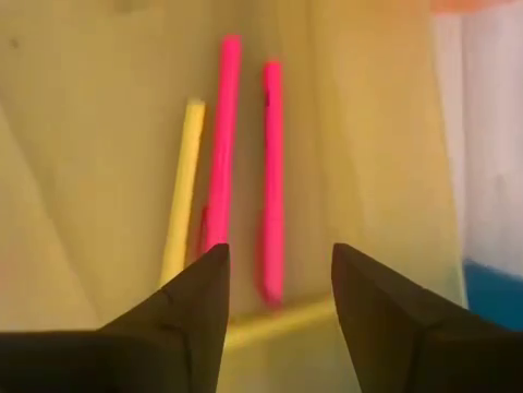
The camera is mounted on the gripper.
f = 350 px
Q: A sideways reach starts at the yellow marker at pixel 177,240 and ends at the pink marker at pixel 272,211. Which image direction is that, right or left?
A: right
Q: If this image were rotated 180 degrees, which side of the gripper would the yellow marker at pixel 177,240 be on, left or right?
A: right
